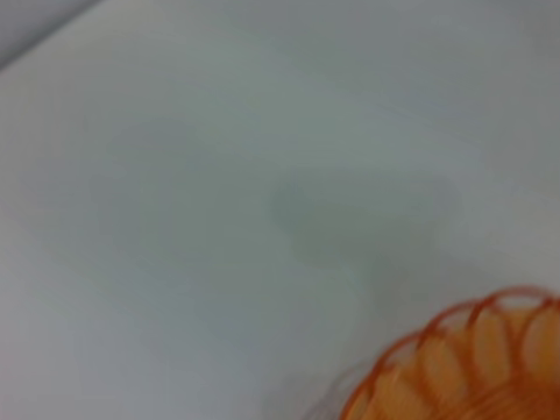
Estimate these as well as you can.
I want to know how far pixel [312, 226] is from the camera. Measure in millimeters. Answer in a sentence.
I'd estimate 405 millimeters.

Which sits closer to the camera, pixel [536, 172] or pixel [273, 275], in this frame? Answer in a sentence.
Pixel [273, 275] is closest.

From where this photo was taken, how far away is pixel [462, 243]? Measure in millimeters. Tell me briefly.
407 millimeters, roughly.

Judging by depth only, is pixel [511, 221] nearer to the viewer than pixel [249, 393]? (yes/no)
no

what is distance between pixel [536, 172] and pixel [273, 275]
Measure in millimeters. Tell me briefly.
Estimated: 181 millimeters.

